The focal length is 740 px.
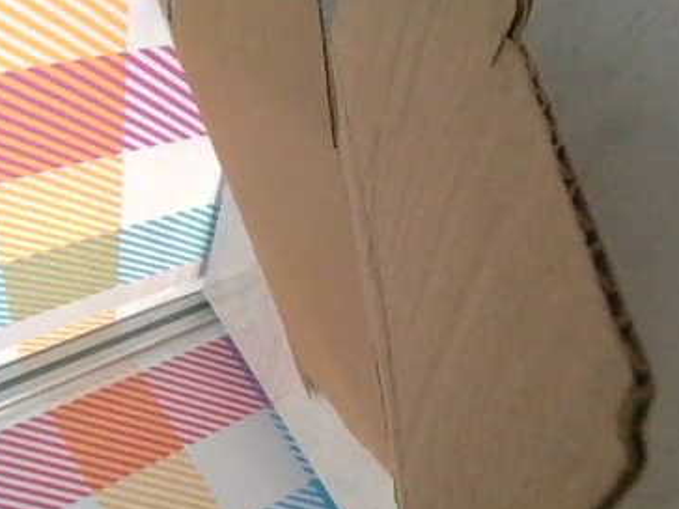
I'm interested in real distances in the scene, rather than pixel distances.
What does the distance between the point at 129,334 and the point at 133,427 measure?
8.8 cm

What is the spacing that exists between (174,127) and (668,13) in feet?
1.160

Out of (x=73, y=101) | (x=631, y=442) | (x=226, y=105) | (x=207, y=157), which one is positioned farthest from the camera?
(x=207, y=157)

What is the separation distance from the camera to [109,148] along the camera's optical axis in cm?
50.2

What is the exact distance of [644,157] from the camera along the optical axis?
0.267 m

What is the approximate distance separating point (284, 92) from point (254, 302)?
331mm

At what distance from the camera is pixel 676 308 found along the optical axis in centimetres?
27.5

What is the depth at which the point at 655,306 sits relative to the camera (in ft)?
0.926

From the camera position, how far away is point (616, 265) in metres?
0.291

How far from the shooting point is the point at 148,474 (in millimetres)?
664

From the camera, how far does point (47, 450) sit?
2.144 feet

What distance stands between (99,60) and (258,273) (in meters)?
0.212

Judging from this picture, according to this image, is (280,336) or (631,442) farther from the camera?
(280,336)

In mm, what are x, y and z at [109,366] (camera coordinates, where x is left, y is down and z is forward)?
(213, 106, 700)

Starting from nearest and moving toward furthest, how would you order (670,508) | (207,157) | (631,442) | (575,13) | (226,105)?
(631,442)
(575,13)
(670,508)
(226,105)
(207,157)

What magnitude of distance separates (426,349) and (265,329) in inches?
21.48

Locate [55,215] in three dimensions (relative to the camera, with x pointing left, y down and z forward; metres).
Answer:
(0.194, -0.025, 0.529)

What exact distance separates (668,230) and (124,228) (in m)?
0.429

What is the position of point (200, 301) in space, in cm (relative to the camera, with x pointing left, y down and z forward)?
(13.6, 4.8, 74.1)

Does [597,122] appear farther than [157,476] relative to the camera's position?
No

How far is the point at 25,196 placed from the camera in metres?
0.497

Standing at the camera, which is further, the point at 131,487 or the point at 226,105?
the point at 131,487

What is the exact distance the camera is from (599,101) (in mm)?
277
